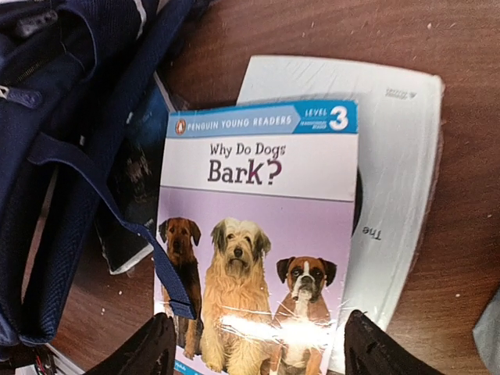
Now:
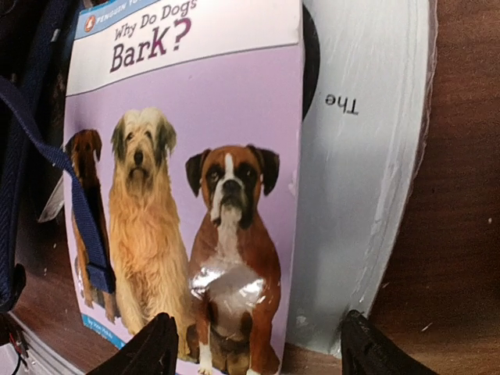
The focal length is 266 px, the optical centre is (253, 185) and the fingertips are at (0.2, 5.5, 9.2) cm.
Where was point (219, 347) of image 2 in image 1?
[284, 372]
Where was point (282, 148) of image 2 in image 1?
[338, 261]
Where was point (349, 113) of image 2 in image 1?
[375, 239]
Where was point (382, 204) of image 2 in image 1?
[387, 295]
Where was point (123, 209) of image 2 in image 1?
[221, 283]
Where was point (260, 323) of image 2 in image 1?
[315, 356]
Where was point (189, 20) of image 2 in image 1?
[280, 164]
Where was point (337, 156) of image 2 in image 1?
[366, 263]
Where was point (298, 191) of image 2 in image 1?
[345, 284]
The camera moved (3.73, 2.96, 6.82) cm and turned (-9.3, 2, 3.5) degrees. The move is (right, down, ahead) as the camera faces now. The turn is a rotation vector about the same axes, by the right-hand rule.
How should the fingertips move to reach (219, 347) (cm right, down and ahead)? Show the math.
Match in image 1: (284, 372)
Lens distortion: too large to triangulate
Estimated depth ~ 9.9 cm
Right of the camera ~ -1.5 cm
Down from the camera ~ 7.0 cm
From the fingertips = (right, down, depth) - fingertips = (-1.5, 7.0, 9.9) - (0.2, 5.5, 9.2) = (-1.7, 1.5, 0.7) cm
Would the fingertips close on that exact spot? maybe
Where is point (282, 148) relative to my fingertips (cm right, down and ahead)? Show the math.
Match in image 1: (338, 261)
Lens distortion: too large to triangulate
Estimated depth ~ 8.6 cm
Right of the camera = (x - centre x) * depth / focal length = (282 - 253) * 8.6 / 266 = 0.9 cm
Down from the camera = (y - centre y) * depth / focal length = (148 - 185) * 8.6 / 266 = -1.2 cm
From the fingertips = (right, down, depth) - fingertips = (0.9, -1.2, 8.6) - (0.2, 5.5, 9.2) = (0.7, -6.7, -0.6) cm
Would the fingertips close on that exact spot? no
